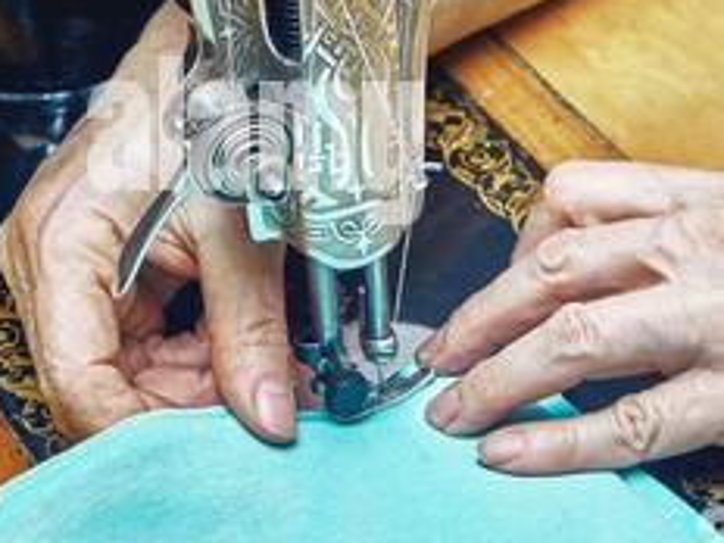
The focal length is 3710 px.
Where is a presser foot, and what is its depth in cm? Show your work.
Location: (357, 385)
Edges: (298, 357), (425, 385)
Size in the image = √((425 - 298)² + (385 - 357)²) = 130 px
Physical size ≈ 3.4 cm
Distance from the camera = focal length × physical size / size in the image = 3710 × 3.4 / 130 = 97.0 cm
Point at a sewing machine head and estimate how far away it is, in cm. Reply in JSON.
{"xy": [316, 29], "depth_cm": 88.9}
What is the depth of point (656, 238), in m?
0.964
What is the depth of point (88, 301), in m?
0.997
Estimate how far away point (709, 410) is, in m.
0.944
